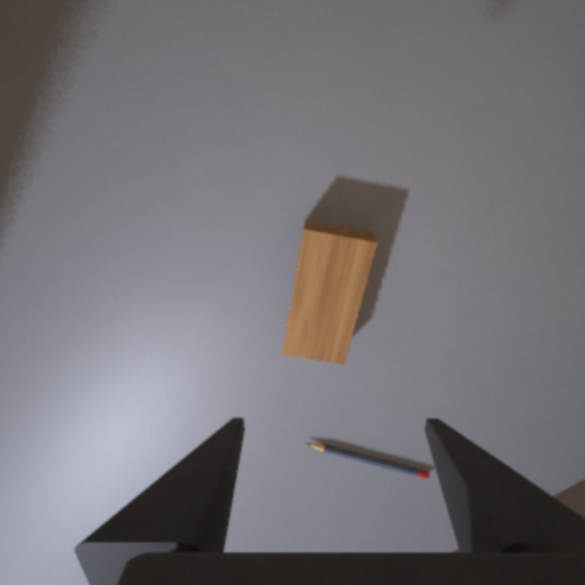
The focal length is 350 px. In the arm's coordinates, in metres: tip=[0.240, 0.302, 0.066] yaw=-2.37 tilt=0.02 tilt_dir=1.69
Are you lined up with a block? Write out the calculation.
Block: pixel (327, 291)
Going straight down, the gripper lands at: (327, 302)
Gap right in the image: about 0.000 m
Gap up in the image: about 0.008 m
Image right, in the arm's axes = (cos(yaw), sin(yaw)) = (cos(-2.37), sin(-2.37)) = (-0.717, -0.697)
Image up, in the arm's axes = (-sin(yaw), cos(yaw)) = (0.697, -0.717)
Move = gap right * image right + gap up * image up = 0.000 * (-0.717, -0.697) + 0.008 * (0.697, -0.717) = (0.006, -0.006) m
Target = tip + move = (0.240, 0.302) + (0.006, -0.006) = (0.246, 0.296) m
Length of the move = sqrt(0.006^2 + (-0.006)^2) = 0.008 m
Lined up (within 0.02 m)? 0.008 < 0.02, so yes
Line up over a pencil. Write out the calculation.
Pencil: pixel (371, 459)
Going straight down, the gripper lands at: (327, 302)
Gap right in the image: about 0.046 m
Gap up in the image: about -0.178 m
Image right, in the arm's axes = (cos(yaw), sin(yaw)) = (cos(-2.37), sin(-2.37)) = (-0.717, -0.697)
Image up, in the arm's axes = (-sin(yaw), cos(yaw)) = (0.697, -0.717)
Move = gap right * image right + gap up * image up = 0.046 * (-0.717, -0.697) + (-0.178) * (0.697, -0.717) = (-0.157, 0.096) m
Target = tip + move = (0.240, 0.302) + (-0.157, 0.096) = (0.083, 0.398) m
Length of the move = sqrt((-0.157)^2 + 0.096^2) = 0.184 m
Lined up to begin with (within 0.02 m)? 0.184 >= 0.02, so no
